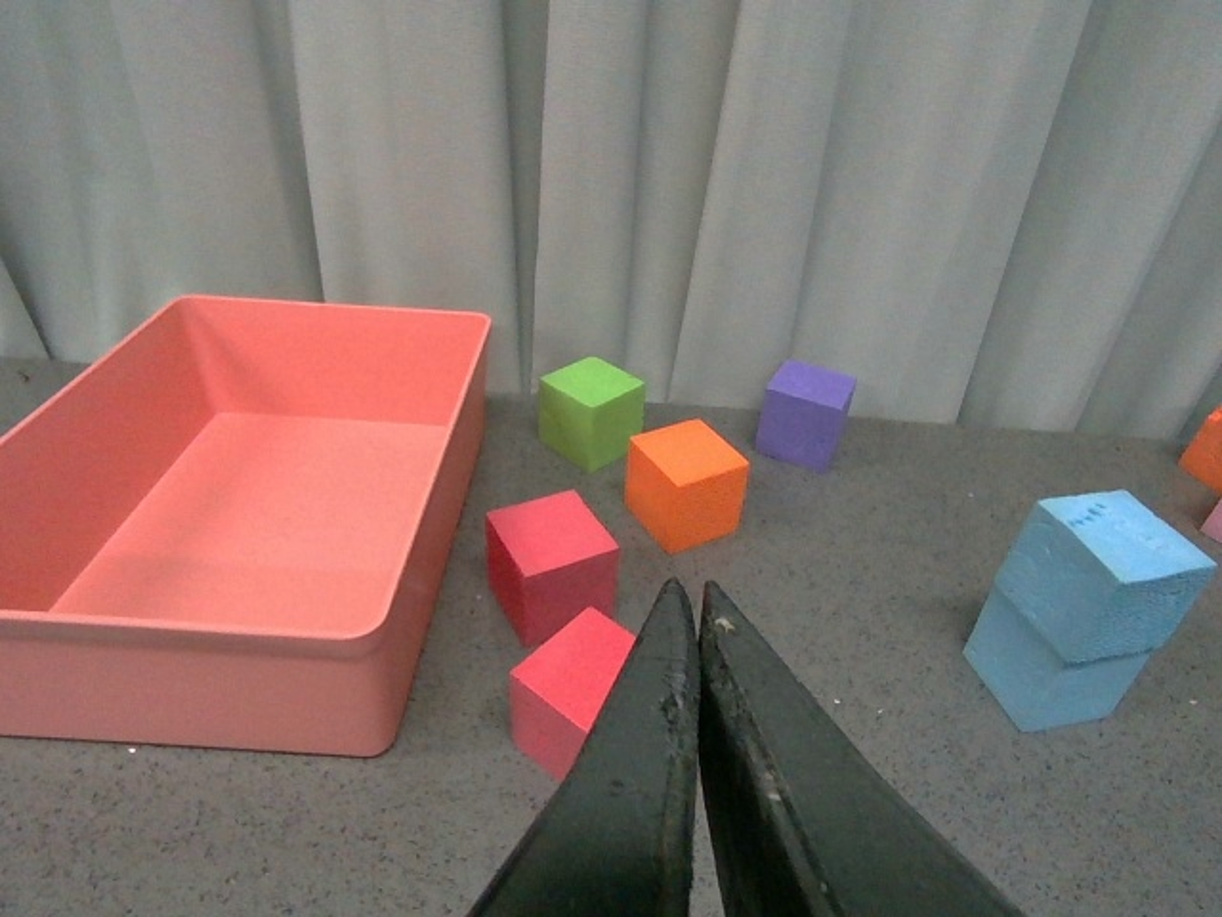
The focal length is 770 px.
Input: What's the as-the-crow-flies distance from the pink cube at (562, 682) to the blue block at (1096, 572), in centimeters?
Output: 25.8 centimeters.
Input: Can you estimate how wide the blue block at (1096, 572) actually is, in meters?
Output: 0.088 meters.
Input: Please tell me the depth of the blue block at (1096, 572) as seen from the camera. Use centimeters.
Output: 35.8 centimeters.
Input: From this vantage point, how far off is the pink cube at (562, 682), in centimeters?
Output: 35.6 centimeters.
